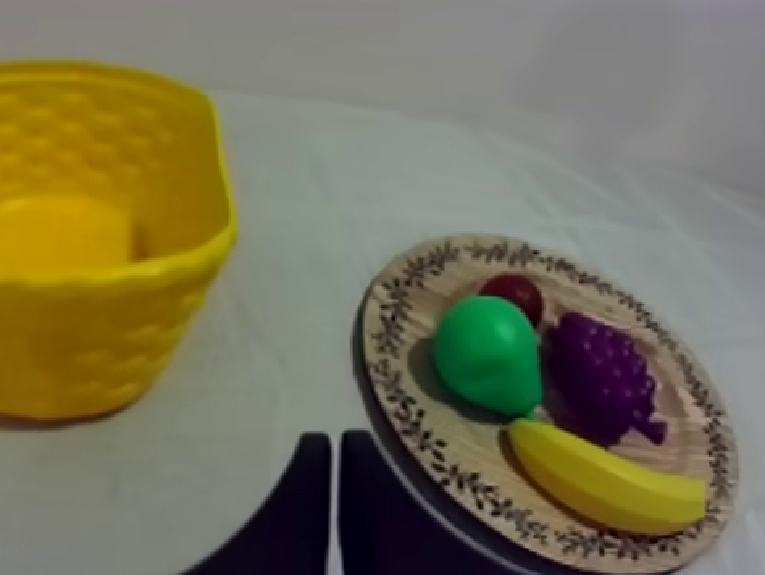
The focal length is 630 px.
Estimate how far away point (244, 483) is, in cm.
31.7
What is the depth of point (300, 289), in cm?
44.5
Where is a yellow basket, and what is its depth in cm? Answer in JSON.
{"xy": [45, 226], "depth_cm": 41.8}
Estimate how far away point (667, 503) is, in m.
0.32
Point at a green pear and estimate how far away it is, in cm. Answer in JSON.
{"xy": [486, 356], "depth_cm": 36.5}
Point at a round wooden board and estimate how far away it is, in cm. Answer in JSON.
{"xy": [696, 423], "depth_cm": 43.3}
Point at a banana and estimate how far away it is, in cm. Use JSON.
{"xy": [606, 475], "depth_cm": 32.7}
